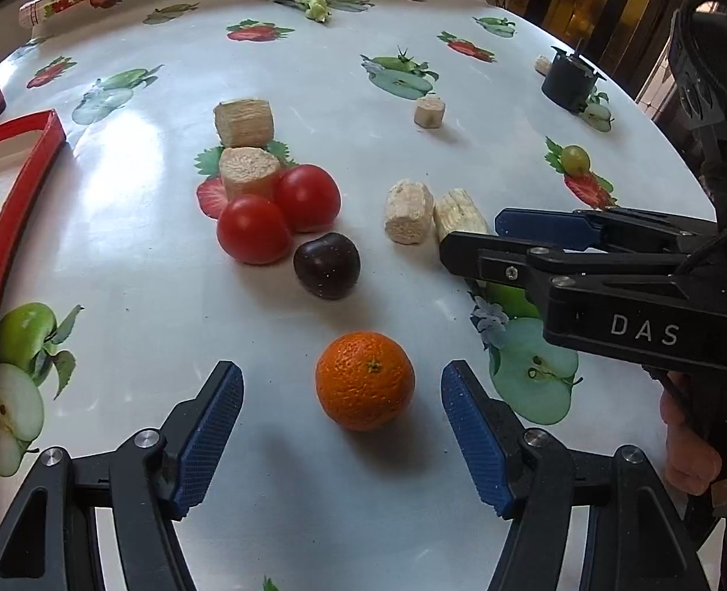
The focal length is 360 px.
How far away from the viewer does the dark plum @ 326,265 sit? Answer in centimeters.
That's 14.7 cm.
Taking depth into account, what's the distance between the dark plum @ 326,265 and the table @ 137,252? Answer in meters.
I'd say 0.100 m.
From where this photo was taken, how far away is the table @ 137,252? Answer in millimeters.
Close to 155 mm.
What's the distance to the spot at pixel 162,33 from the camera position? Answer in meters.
Roughly 0.292 m from the viewpoint.
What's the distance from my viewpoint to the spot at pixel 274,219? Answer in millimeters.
149 mm or so.
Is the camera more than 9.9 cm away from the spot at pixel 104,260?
Yes.
